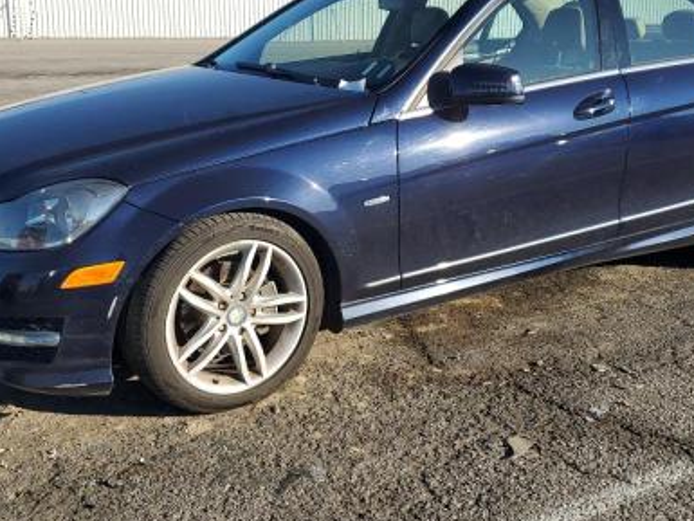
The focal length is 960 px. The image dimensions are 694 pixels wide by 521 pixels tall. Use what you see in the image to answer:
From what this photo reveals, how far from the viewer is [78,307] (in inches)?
125

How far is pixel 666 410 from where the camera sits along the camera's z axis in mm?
3514

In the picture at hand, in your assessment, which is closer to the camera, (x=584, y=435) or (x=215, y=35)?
(x=584, y=435)

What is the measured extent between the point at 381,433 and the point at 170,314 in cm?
84

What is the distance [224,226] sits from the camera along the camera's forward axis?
332 centimetres

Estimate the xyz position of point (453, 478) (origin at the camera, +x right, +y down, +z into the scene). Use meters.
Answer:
(0.34, 0.69, 3.06)

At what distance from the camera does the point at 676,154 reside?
14.8 ft

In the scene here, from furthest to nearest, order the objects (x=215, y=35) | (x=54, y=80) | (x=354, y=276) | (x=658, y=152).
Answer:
1. (x=215, y=35)
2. (x=54, y=80)
3. (x=658, y=152)
4. (x=354, y=276)

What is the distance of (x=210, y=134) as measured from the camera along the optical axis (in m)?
3.45

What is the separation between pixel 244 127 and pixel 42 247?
0.83 m

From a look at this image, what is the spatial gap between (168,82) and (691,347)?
2596 millimetres

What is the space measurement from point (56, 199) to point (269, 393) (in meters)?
1.07

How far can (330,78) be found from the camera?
13.2 ft

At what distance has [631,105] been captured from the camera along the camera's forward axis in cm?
431

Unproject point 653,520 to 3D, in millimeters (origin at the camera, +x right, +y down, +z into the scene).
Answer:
(894, 755, 2818)

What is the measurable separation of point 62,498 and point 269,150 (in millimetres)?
1337

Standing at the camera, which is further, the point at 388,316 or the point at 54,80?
the point at 54,80

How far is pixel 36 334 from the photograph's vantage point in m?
3.19

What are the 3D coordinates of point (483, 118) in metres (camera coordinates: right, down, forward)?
(0.56, -0.58, 3.85)

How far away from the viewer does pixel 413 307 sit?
384 cm

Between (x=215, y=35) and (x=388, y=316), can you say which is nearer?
(x=388, y=316)

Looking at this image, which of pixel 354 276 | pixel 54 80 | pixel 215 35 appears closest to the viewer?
pixel 354 276

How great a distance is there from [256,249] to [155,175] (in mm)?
446
